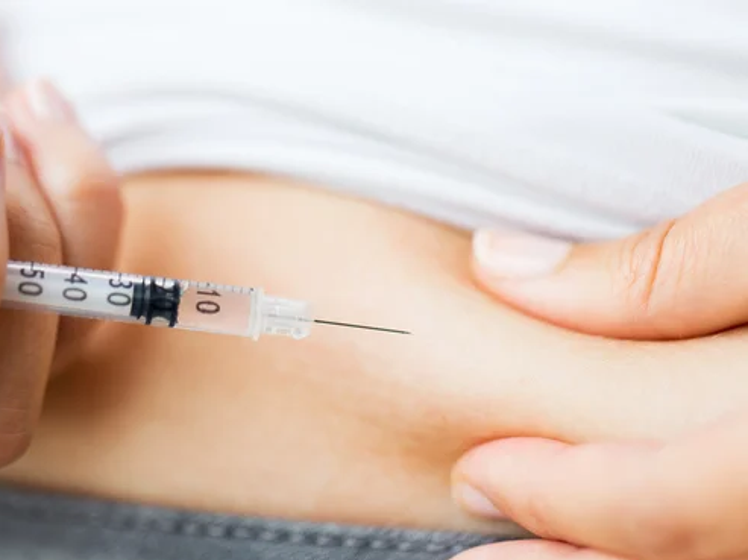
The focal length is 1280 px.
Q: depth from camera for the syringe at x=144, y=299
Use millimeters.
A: Depth: 165 mm.
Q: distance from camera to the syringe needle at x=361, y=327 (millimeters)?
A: Estimated at 166 mm.
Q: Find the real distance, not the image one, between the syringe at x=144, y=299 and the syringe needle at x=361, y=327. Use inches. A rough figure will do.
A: About 1 in, straight-line.
